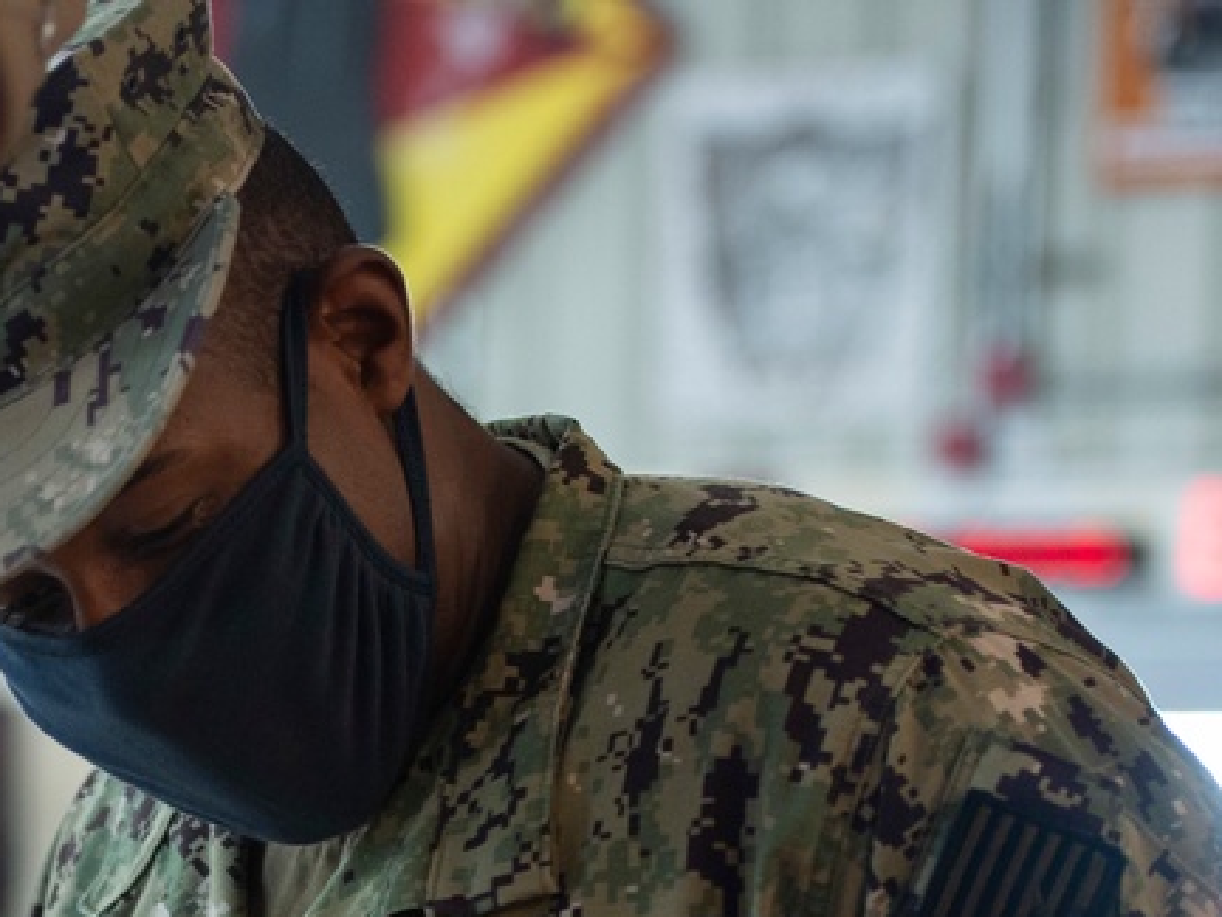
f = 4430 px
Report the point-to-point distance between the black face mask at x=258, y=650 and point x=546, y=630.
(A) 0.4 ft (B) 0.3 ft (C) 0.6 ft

B

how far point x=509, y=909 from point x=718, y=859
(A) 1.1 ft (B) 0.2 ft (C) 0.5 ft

B

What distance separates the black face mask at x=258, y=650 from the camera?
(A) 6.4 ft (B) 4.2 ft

B

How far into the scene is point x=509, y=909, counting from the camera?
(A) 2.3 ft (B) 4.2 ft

B

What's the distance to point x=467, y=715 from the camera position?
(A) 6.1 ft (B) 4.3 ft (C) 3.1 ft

B

